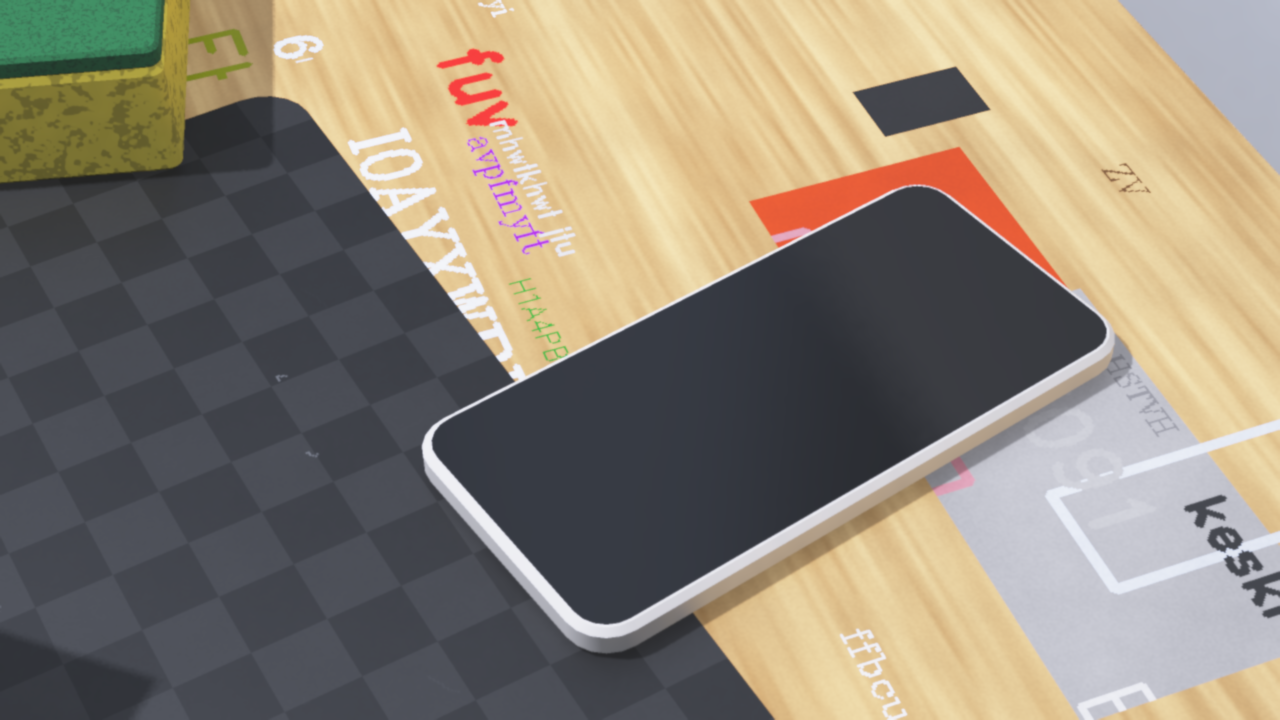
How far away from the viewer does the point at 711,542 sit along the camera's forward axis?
43.2 centimetres

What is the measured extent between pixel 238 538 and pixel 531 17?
0.193 meters

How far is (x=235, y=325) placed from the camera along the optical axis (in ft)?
1.609

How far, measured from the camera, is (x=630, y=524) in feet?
1.429

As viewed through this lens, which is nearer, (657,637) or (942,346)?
(657,637)

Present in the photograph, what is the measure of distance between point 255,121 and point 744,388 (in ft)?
0.529

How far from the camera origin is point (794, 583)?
17.13 inches

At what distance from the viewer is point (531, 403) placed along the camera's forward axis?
46.0 cm

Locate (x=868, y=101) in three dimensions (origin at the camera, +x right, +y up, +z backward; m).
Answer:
(0.059, 0.067, -0.548)

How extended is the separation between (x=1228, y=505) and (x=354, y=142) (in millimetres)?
234

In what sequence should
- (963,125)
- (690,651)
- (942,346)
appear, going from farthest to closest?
(963,125)
(942,346)
(690,651)

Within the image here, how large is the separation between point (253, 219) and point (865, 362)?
15.7cm

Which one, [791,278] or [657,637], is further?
[791,278]

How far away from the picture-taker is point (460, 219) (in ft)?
1.694

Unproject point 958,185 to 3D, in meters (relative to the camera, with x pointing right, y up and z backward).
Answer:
(0.079, 0.043, -0.524)

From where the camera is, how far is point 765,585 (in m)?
0.435

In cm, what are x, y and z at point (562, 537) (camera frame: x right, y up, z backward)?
(-1.6, -3.6, -43.3)

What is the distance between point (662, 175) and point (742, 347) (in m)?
0.072

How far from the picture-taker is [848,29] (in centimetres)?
57.0

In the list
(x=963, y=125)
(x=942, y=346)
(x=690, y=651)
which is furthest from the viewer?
(x=963, y=125)

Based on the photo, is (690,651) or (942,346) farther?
(942,346)

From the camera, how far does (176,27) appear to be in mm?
542

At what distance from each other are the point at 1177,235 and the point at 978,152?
5.5 centimetres
